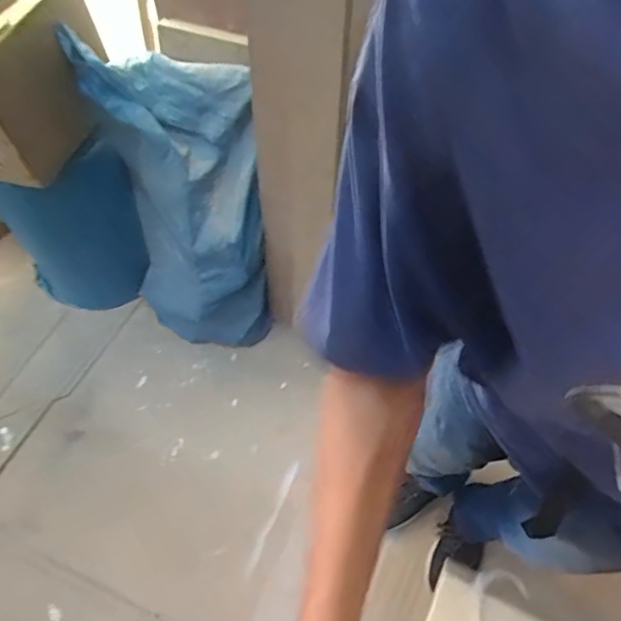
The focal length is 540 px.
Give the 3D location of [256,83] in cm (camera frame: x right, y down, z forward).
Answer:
(-9.1, -38.6, 92.5)

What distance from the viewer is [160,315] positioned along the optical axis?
141.1 cm

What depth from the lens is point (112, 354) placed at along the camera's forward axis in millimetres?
1405

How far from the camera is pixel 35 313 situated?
1.463 meters

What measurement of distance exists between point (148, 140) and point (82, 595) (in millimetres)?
960

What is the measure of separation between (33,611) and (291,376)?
0.753 meters

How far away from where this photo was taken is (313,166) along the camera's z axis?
111.9cm

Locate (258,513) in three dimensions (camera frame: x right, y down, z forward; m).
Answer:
(-0.123, 0.481, 1.285)

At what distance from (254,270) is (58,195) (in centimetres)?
43.7

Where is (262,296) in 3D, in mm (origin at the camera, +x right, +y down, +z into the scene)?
(-117, -34, 1335)

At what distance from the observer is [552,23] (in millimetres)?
159

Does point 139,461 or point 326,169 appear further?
point 139,461

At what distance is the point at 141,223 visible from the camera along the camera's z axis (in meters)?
1.145

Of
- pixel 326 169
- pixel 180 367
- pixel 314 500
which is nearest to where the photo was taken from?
pixel 326 169

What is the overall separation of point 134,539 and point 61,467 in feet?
0.798

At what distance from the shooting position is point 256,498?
4.248 feet

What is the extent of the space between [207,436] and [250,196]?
0.605 m

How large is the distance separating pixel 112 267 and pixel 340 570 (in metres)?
1.058

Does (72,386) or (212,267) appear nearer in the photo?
(212,267)

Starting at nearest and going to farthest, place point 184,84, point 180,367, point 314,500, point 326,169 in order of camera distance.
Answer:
1. point 184,84
2. point 326,169
3. point 314,500
4. point 180,367

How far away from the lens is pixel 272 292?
1.332 meters

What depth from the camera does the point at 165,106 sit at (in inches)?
39.89

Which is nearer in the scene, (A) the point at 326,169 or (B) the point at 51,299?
(A) the point at 326,169
